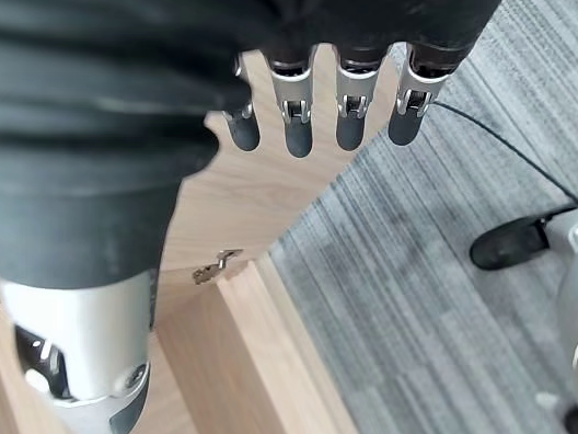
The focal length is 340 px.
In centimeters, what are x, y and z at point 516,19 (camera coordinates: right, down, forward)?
(35.8, -31.2, 55.1)

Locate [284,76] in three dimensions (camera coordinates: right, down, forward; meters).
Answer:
(-0.002, -0.054, 0.132)

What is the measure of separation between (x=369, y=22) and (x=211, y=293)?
2.312 feet

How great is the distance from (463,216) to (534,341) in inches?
8.73

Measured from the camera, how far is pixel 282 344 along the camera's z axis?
661 mm

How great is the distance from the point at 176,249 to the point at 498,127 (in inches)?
21.13

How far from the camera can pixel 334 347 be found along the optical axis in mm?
685

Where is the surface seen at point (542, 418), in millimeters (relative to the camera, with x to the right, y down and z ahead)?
(400, 317, 538)

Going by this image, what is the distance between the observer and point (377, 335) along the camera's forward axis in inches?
25.59

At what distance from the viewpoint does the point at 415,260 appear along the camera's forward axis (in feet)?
2.035

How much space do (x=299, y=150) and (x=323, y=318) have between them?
0.568m

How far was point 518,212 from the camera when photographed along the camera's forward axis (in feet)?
1.810

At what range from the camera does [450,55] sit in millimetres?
110

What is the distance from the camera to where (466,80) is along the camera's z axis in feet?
1.911

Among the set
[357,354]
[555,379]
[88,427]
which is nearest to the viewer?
[88,427]

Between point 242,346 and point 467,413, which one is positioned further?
point 242,346

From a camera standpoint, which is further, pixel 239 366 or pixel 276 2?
pixel 239 366

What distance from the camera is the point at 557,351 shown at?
53.0cm

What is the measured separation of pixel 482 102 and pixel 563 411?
19.78 inches

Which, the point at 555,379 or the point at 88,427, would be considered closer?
the point at 88,427

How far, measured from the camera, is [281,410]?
2.175ft

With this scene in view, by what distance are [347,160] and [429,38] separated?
541 millimetres

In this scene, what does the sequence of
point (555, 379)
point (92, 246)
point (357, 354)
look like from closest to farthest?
point (92, 246), point (555, 379), point (357, 354)
